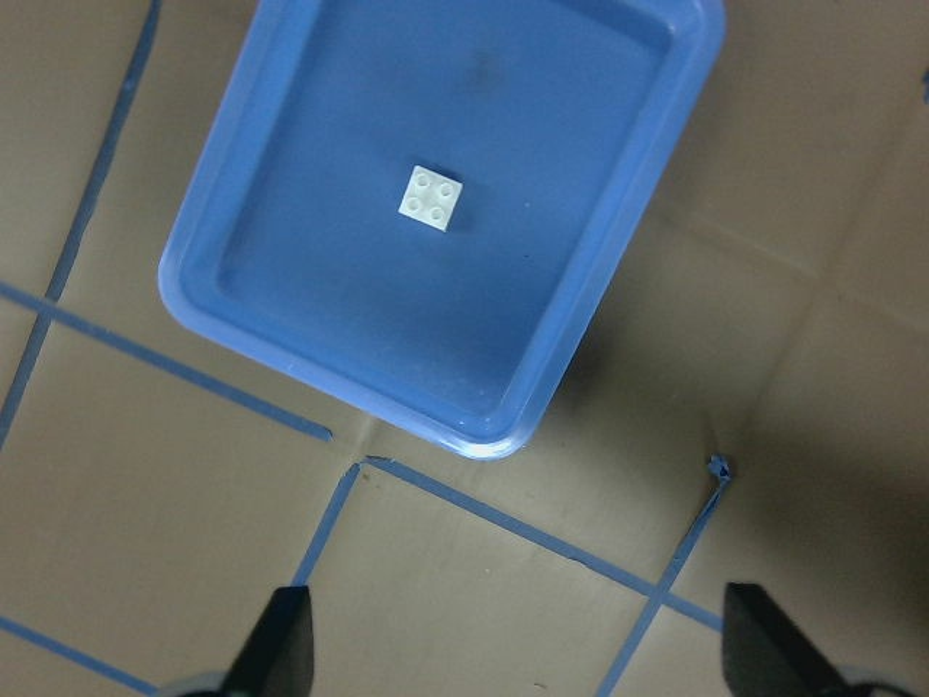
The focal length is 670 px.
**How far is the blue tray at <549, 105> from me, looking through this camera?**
0.44m.

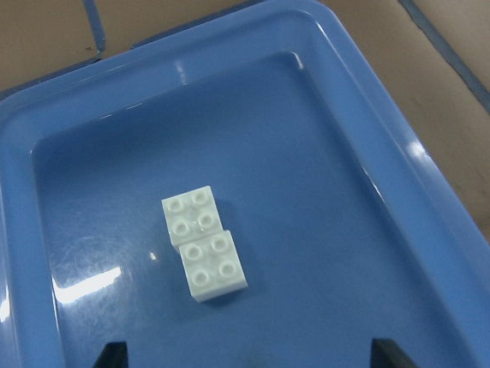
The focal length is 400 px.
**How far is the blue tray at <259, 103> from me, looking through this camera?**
0.29m.

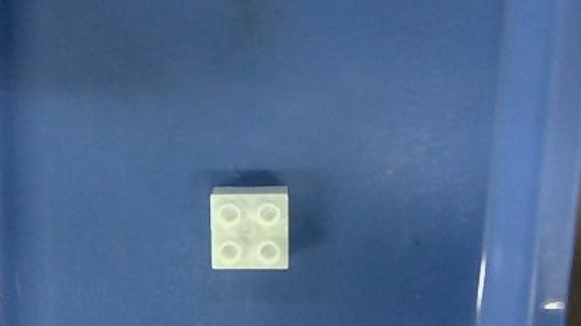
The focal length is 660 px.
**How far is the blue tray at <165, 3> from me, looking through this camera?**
0.28m.

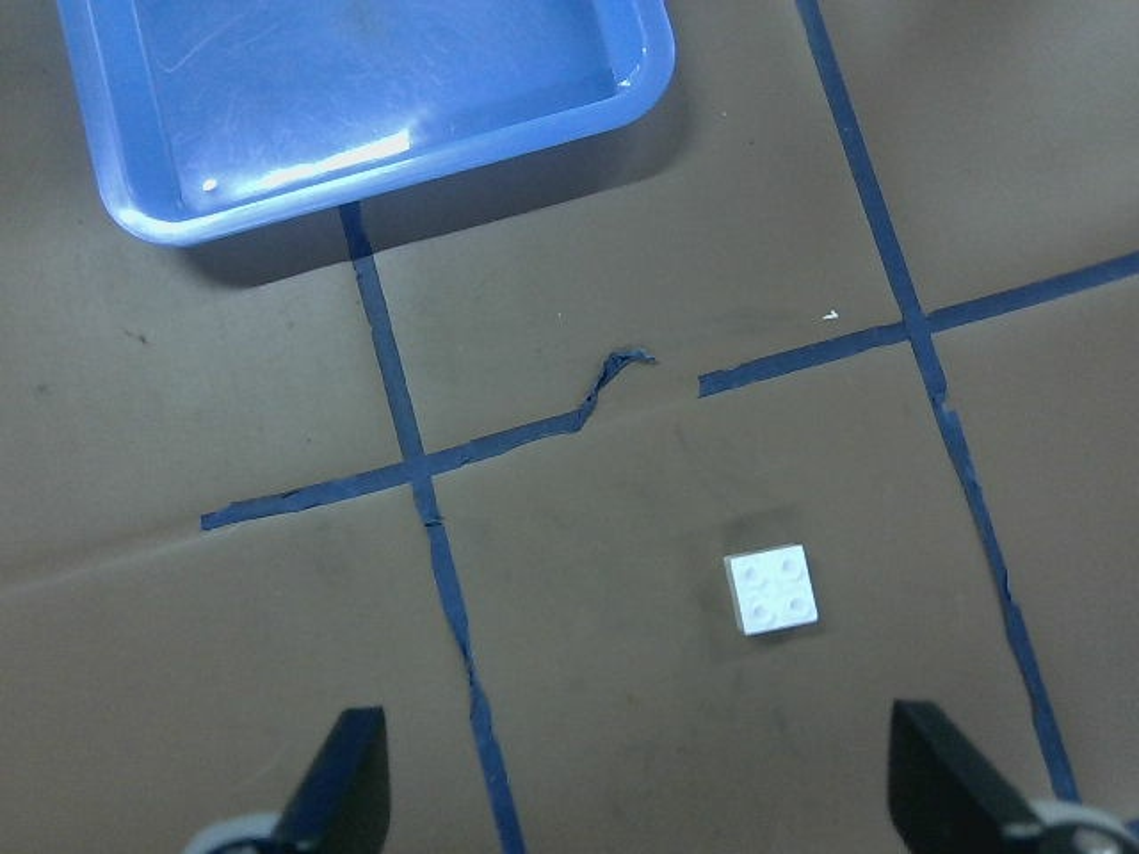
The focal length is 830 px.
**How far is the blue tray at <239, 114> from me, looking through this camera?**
0.40m.

